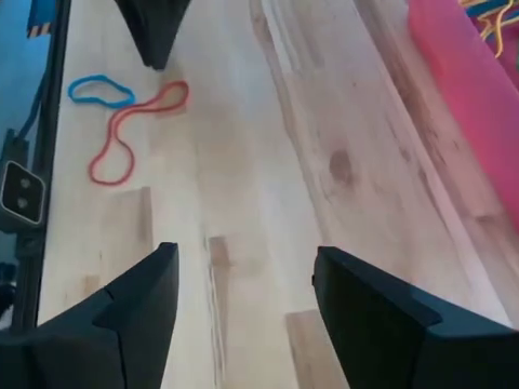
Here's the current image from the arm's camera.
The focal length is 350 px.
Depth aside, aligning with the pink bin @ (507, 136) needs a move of 16.8 cm to the right and 1.4 cm up.
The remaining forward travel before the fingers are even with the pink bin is 11.8 cm.
